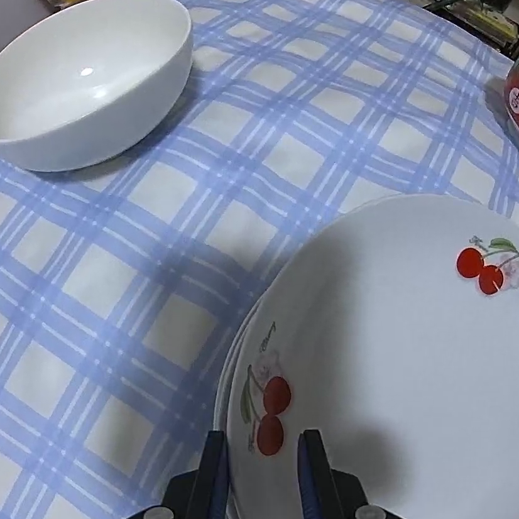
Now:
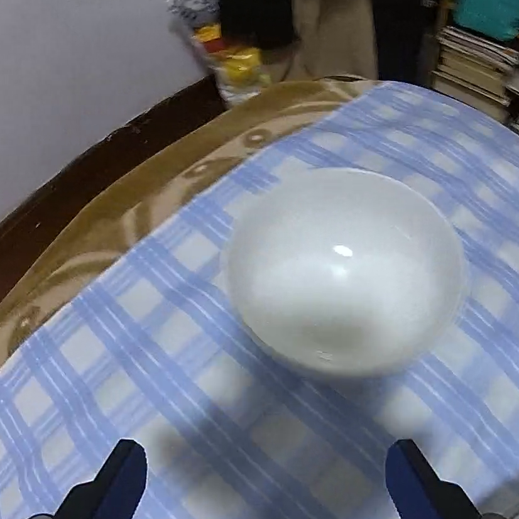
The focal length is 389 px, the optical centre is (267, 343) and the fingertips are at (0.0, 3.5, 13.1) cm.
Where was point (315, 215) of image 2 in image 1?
[64, 51]
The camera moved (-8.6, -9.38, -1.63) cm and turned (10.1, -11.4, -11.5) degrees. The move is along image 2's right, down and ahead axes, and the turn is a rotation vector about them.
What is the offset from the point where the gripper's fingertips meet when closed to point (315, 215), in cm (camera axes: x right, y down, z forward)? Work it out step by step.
Match in image 1: (64, 51)
Lens distortion: too large to triangulate
Estimated depth ≈ 23.9 cm
Right of the camera ≈ 3.1 cm
Down from the camera ≈ -8.2 cm
From the fingertips = (right, down, depth) - fingertips = (3.1, -8.2, 23.9) - (0.0, 3.5, 13.1) = (3.1, -11.7, 10.8) cm
Between the fingers? no
